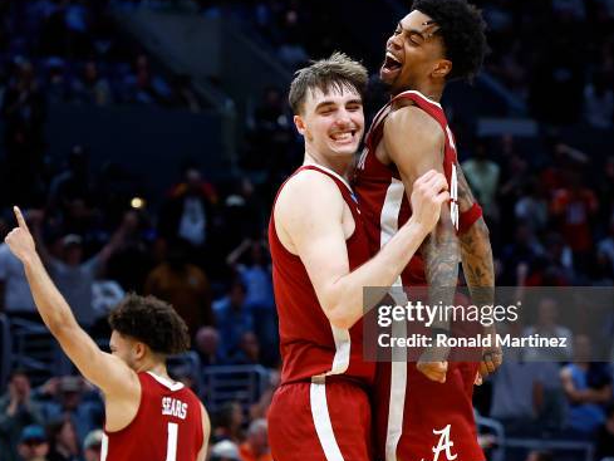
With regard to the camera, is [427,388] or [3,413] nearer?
[427,388]

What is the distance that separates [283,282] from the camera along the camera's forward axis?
5.90m

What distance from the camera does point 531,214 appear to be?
1902 centimetres

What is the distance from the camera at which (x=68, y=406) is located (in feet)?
43.9

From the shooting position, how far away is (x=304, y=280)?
19.1 ft

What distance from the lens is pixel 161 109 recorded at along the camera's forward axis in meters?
20.1

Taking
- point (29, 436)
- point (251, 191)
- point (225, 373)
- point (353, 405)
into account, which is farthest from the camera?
point (251, 191)

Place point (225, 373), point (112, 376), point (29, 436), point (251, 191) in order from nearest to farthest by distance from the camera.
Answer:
point (112, 376)
point (29, 436)
point (225, 373)
point (251, 191)

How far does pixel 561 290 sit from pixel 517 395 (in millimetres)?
1224

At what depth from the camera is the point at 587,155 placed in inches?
890

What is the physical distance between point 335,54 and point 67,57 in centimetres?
1440

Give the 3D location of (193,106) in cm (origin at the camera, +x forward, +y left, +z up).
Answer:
(2100, 151, 166)

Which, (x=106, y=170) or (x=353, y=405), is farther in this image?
(x=106, y=170)

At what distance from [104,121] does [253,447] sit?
7.55 metres

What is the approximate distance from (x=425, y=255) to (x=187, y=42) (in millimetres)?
17867

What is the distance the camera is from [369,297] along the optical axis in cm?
556

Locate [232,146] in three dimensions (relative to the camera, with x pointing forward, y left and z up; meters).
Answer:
(21.67, 1.02, 1.16)

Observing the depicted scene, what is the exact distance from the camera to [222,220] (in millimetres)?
17119

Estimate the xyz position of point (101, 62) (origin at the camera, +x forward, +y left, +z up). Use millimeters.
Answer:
(20615, 2694, 2201)

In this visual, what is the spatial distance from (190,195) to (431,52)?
11120 mm

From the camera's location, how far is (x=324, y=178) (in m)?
5.79

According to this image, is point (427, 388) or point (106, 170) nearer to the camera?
point (427, 388)

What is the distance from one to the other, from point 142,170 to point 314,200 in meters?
14.4
